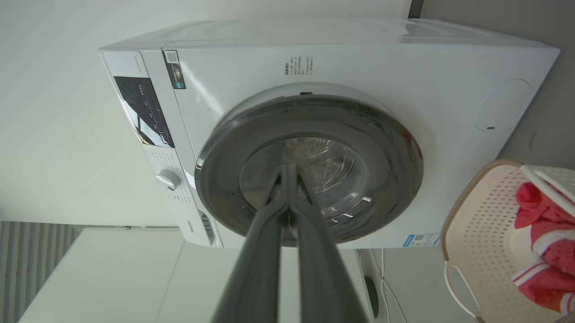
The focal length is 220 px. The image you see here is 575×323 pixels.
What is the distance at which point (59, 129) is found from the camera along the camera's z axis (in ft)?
3.678

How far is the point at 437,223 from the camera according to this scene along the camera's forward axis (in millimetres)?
647

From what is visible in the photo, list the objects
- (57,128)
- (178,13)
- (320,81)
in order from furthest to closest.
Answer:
(57,128) → (178,13) → (320,81)

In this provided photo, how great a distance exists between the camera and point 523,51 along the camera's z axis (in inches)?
14.19

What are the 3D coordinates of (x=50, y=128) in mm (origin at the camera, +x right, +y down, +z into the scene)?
(-1233, -163, 1118)

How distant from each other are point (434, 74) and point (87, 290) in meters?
1.873

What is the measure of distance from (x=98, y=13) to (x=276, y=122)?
97.4cm

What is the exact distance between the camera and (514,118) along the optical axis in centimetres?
44.0

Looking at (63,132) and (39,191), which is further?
(39,191)

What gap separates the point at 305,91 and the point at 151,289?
1.443 meters

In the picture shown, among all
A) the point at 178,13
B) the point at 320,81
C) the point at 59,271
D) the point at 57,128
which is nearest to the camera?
the point at 320,81

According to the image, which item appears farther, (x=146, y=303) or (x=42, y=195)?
(x=42, y=195)

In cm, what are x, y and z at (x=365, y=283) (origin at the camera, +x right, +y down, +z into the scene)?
(51.1, 78.6, 137.8)

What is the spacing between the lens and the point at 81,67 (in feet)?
3.086

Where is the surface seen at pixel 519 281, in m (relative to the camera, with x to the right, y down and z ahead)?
(0.409, 0.214, 0.355)

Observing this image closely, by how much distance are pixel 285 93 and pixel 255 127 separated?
0.075 m

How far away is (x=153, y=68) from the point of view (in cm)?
38.1

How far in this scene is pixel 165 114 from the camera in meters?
0.436

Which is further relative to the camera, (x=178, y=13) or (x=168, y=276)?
(x=168, y=276)

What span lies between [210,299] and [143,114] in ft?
3.665

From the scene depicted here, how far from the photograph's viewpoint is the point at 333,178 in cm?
59.1

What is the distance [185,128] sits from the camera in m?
0.454

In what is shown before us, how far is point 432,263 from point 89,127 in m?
1.675
